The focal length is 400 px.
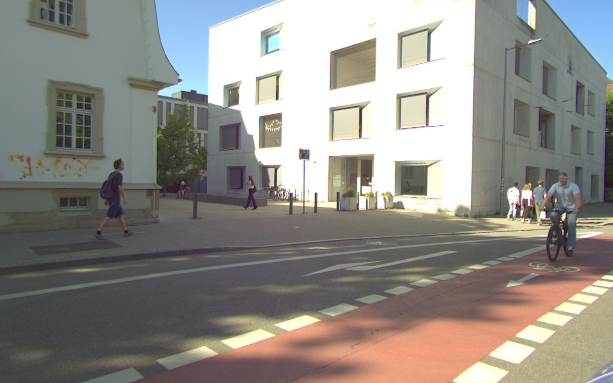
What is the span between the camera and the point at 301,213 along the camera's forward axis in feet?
57.2

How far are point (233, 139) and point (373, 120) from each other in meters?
14.6

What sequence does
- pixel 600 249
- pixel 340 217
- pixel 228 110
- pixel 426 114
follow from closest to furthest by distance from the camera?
pixel 600 249 → pixel 340 217 → pixel 426 114 → pixel 228 110

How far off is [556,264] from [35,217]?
39.1ft

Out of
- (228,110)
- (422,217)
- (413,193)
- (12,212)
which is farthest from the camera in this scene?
(228,110)

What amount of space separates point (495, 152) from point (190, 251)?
714 inches

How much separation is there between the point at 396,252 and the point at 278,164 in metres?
21.4

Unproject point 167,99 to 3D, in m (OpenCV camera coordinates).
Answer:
(-20.44, -13.02, 57.72)

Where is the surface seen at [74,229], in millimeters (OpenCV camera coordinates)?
(-6171, 972, 10303)

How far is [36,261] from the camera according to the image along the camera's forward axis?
689 centimetres

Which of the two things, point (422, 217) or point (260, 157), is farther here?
point (260, 157)

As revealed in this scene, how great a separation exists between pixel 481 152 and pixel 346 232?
11.0 m

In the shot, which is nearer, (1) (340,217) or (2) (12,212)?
(2) (12,212)

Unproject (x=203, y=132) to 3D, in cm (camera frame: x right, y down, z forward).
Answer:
(-1629, -892, 6217)

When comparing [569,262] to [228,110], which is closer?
[569,262]

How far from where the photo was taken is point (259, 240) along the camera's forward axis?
1042 cm

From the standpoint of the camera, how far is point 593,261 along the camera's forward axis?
8679 millimetres

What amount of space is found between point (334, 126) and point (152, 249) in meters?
19.3

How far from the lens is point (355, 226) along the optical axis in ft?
46.9

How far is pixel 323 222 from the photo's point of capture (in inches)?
585

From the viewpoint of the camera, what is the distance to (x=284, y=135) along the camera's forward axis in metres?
29.4

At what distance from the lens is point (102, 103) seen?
1115cm

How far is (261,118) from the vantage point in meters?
31.5
